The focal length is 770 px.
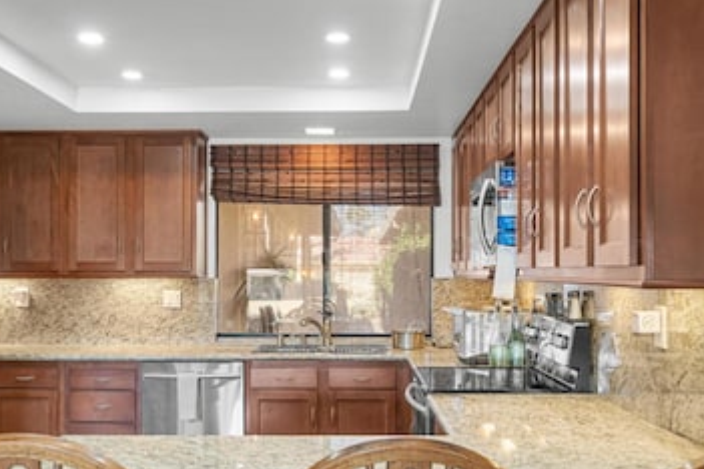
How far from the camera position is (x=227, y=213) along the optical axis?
205 inches

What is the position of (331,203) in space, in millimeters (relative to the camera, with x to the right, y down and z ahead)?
(-134, -203, 5182)

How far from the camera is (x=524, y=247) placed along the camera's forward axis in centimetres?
285

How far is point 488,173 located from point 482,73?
17.6 inches

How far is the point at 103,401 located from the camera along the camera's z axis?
4483mm

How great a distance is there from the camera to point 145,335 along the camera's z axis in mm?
5076

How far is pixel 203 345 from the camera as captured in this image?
4.99 m

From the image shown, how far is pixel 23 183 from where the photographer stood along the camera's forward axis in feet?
15.6

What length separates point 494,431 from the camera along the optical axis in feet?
7.60

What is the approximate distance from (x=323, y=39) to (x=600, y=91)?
1.69 metres

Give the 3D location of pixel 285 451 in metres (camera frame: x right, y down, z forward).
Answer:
(-0.18, 0.59, 2.04)

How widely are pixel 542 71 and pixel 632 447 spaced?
1241mm

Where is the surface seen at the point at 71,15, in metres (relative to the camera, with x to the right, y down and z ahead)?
(-1.12, -0.87, 3.13)

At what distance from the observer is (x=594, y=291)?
10.5 feet

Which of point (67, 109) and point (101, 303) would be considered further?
point (101, 303)

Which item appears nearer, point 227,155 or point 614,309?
point 614,309

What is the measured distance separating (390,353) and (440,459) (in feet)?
11.8

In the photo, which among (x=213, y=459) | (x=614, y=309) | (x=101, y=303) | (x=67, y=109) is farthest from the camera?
(x=101, y=303)

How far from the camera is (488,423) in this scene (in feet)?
8.05

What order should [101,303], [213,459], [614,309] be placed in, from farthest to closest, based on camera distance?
[101,303]
[614,309]
[213,459]

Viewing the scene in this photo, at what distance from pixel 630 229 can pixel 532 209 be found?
988 millimetres

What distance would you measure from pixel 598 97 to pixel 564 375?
155 centimetres

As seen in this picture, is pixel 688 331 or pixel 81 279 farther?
pixel 81 279
